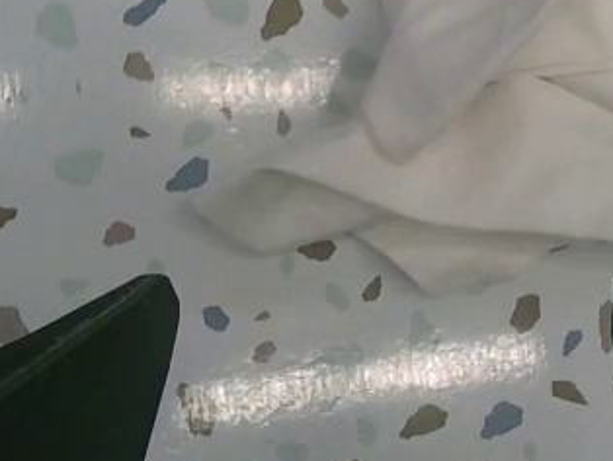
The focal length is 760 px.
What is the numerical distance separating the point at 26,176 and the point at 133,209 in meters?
0.03

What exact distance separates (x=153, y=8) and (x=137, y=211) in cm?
6.8

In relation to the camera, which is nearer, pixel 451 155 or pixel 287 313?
pixel 451 155

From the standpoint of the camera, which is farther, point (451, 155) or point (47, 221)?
point (47, 221)

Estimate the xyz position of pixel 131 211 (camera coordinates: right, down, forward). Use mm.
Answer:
(-57, -7, 264)

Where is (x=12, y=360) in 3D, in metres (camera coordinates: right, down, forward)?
(-0.037, 0.016, 0.107)

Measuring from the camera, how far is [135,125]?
26.3 centimetres

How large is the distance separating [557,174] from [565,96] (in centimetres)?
2.6

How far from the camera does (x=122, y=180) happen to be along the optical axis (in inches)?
10.35

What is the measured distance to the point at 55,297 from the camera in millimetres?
261

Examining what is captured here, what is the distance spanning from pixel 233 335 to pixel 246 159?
0.199ft

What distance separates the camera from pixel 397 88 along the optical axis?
23.2 centimetres

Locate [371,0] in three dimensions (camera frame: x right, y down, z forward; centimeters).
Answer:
(2.4, -8.5, 27.7)

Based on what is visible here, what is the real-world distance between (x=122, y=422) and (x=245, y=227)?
138 millimetres

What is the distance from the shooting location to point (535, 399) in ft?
0.97

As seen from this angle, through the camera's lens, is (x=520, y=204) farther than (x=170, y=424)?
No

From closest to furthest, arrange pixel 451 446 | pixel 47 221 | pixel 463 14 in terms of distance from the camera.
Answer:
pixel 463 14, pixel 47 221, pixel 451 446

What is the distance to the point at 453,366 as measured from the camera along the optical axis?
289 mm

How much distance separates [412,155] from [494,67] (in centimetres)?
3.9

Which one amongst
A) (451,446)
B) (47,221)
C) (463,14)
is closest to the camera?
(463,14)

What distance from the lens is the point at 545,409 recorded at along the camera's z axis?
0.30m

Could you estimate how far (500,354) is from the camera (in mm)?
292

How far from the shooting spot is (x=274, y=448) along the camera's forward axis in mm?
277
